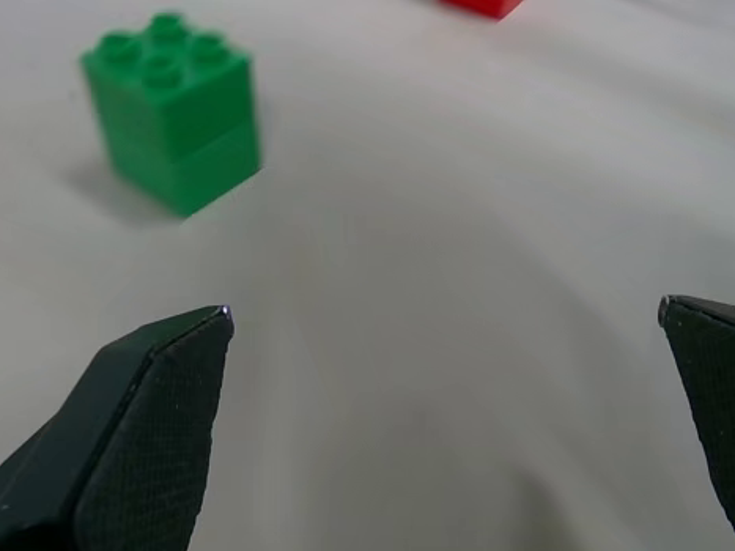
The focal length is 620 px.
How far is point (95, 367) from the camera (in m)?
0.074
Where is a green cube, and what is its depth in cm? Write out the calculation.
Position in the image: (175, 126)
Opposite edges: (152, 19), (208, 204)
Apparent size = √((208 − 152)² + (204 − 19)²) = 193 px
Real size ≈ 5.3 cm
Distance = focal length × real size ÷ apparent size = 620 × 5.3 ÷ 193 = 17.0 cm
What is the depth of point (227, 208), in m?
0.192
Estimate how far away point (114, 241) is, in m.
0.180
